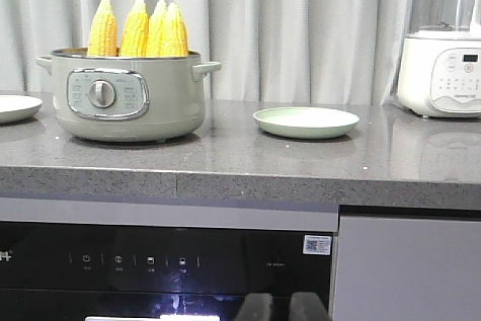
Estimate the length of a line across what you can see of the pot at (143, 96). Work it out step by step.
Real span ≈ 23.1 cm
Edge pixels: (53, 93), (203, 98)
Span in pixels = √((203 − 53)² + (98 − 93)²) = 150 px
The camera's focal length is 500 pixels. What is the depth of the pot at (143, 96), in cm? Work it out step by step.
Depth = focal length × real span ÷ span in pixels = 500 × 23.1 ÷ 150 = 77.0 cm
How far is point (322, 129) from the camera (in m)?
0.873
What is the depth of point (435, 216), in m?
0.716
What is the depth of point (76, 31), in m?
1.270
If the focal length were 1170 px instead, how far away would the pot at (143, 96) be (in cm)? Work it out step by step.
Depth = focal length × real span ÷ span in pixels = 1170 × 23.1 ÷ 150 = 180.2 cm
